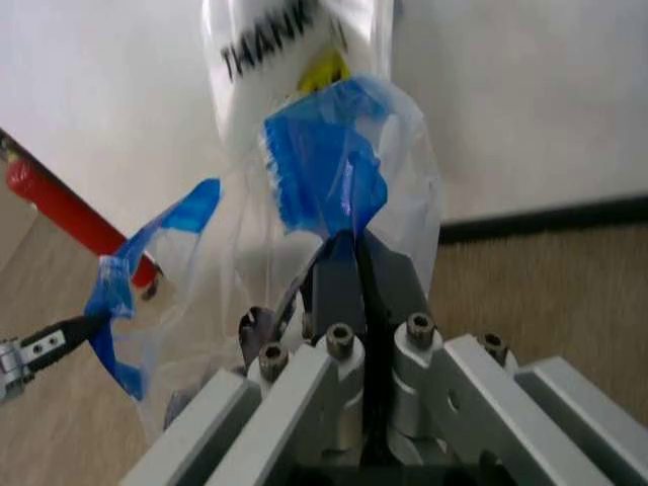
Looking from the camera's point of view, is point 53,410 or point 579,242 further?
point 53,410

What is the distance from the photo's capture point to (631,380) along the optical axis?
1.451 feet

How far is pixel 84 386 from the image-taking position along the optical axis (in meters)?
0.966

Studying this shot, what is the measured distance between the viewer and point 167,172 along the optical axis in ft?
2.341

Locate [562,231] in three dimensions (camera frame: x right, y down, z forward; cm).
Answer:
(42.1, -2.1, 56.2)

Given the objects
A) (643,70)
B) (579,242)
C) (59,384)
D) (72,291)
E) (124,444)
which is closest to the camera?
(643,70)

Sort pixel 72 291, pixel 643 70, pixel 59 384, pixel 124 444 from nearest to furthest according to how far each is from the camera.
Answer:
pixel 643 70, pixel 124 444, pixel 59 384, pixel 72 291

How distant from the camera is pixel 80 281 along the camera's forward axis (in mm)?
1303

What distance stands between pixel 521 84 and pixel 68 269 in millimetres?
1679

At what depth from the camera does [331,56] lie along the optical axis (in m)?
0.425

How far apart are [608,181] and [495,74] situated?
0.247 m

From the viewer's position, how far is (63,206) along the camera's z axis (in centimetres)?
85.4

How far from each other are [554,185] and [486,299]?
175mm

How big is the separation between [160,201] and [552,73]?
31.12 inches

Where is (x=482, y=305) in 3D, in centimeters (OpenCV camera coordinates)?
(28.6, 7.6, 57.5)

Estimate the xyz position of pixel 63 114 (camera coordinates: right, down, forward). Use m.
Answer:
(-0.521, -0.202, 0.656)

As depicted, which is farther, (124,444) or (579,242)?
(124,444)

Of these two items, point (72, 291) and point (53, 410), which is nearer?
point (53, 410)

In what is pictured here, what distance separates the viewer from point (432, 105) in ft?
1.565

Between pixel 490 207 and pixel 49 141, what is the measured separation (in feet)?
3.053

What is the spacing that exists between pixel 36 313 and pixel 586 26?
1.860 m

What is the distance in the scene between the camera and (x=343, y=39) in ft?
1.309

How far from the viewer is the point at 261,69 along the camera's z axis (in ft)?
1.362
